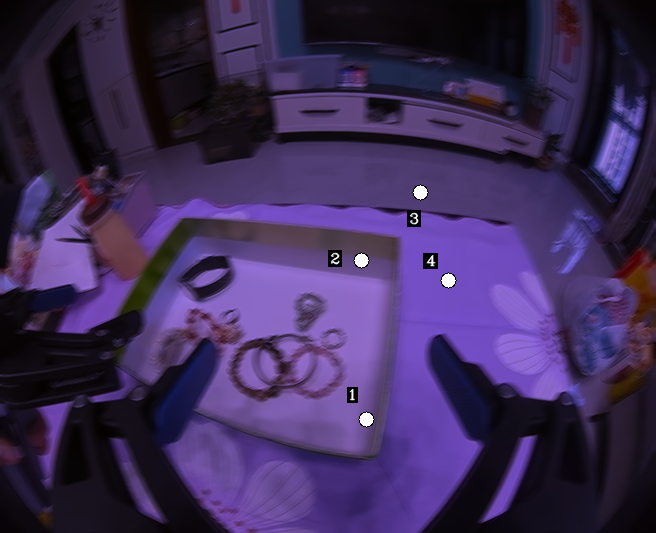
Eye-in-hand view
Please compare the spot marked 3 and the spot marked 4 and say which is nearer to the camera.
spot marked 4
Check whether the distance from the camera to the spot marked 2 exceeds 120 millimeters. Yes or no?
yes
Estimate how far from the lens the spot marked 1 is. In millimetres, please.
203
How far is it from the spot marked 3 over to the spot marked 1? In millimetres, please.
1230
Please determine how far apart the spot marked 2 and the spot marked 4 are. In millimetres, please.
125
